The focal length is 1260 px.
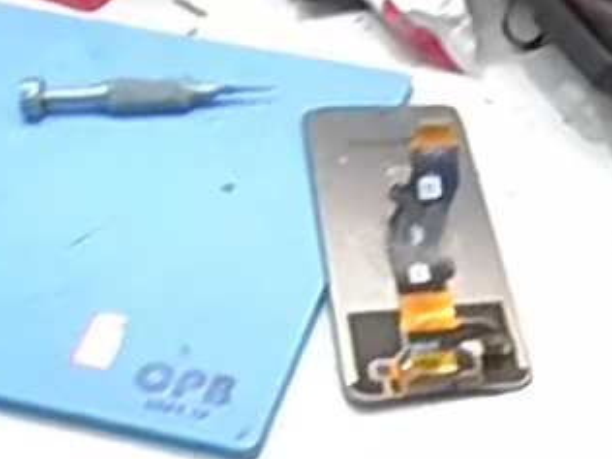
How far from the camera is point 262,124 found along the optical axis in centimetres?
57.6

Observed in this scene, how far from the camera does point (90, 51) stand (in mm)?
622

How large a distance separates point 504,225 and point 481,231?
0.012 meters

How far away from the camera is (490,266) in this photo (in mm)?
517

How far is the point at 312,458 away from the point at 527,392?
0.278 feet

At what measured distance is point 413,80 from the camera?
60.5 cm

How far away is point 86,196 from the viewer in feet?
1.808

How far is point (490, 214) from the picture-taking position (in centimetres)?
54.2

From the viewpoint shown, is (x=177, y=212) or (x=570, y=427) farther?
(x=177, y=212)

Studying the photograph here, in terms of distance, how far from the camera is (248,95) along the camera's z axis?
0.589m

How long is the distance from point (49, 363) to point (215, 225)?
0.291 feet

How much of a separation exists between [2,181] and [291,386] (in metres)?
0.165

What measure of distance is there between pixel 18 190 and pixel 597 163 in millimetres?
251

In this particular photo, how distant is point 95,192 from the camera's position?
553 mm

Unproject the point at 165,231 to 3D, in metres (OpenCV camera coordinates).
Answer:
(-0.056, 0.000, 0.533)

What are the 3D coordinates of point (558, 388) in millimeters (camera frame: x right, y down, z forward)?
(96, 61, 474)

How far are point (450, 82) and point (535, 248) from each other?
0.113 metres

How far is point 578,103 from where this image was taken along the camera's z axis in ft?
1.945

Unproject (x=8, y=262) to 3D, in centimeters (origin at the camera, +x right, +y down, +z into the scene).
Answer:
(-11.6, 1.2, 52.4)

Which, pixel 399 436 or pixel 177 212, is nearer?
pixel 399 436

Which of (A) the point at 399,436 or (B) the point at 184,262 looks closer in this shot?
(A) the point at 399,436
